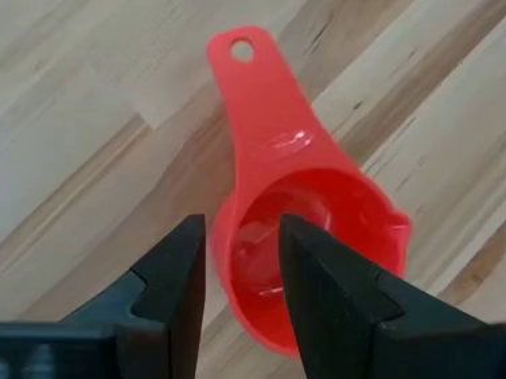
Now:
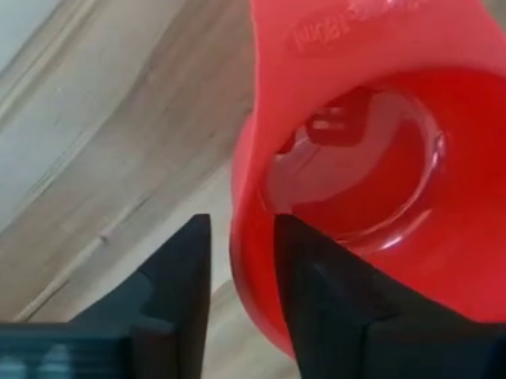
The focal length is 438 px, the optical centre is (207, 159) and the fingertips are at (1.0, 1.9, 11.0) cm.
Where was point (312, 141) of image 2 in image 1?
[261, 223]
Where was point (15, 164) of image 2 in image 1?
[69, 237]
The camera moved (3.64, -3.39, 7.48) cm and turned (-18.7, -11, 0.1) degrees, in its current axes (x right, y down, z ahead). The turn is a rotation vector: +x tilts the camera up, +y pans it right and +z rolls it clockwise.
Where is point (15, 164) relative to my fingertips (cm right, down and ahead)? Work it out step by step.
Match in image 1: (69, 237)
Lens distortion: small
Corrected for the turn = (69, 237) rotated by (18.7, 11, -0.1) degrees = (158, 92)
Disparity in x = 158 − 15 = 143 px
Pixels from centre = 158 − 207 = -49 px
Depth = (focal length × move right − pixels from centre × move ahead) / disparity = (438 × 3.64 − (-49) × 7.48) / 143 = (1594.32 − (-366.52)) / 143 = 1960.84 / 143 = 13.7 cm
Right of the camera = (x − centre x) × depth / focal length = (15 − 207) × 13.7 / 438 = -6.0 cm
Down from the camera = (y − centre y) × depth / focal length = (164 − 159) × 13.7 / 438 = 0.2 cm
From the fingertips = (right, down, depth) − fingertips = (-6.0, 0.2, 13.7) − (1.0, 1.9, 11.0) = (-7.0, -1.7, 2.7) cm
Between the fingers? no
